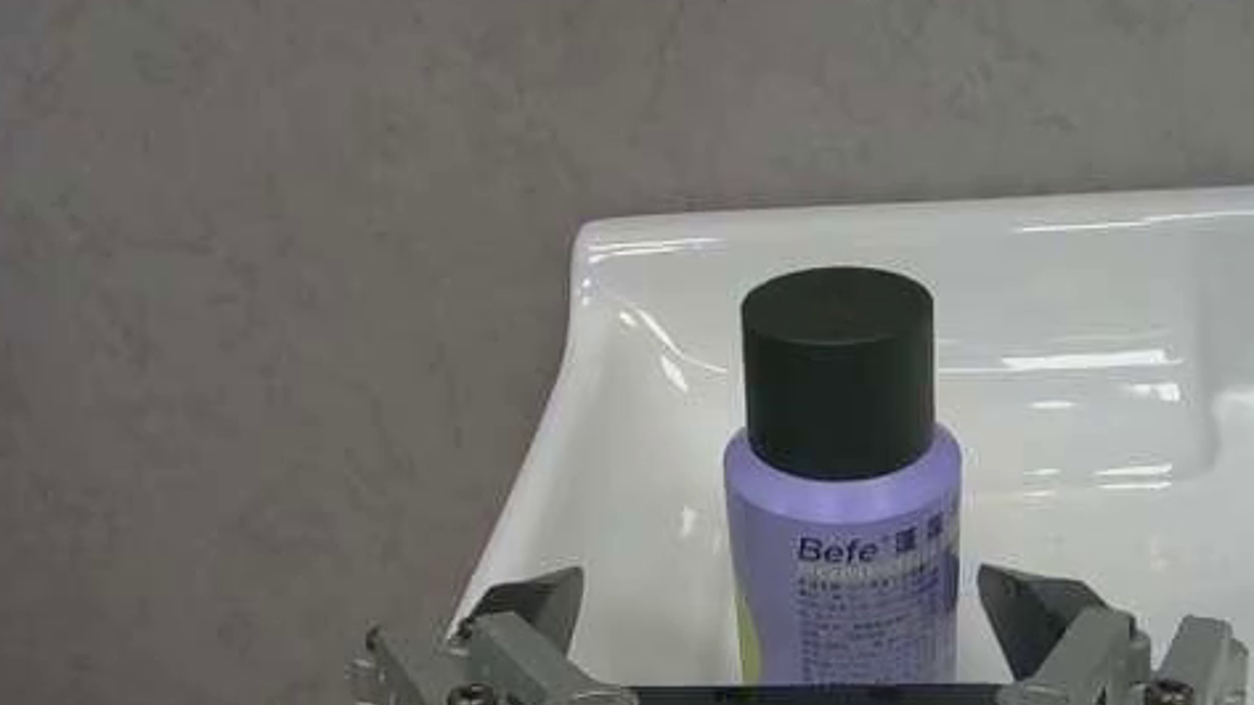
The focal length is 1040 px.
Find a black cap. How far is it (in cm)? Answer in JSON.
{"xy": [836, 335], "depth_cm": 16.9}
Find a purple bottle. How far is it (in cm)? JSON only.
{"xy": [841, 462], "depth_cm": 17.5}
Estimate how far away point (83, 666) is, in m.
0.512
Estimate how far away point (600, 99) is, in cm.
36.5
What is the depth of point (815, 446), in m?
0.175
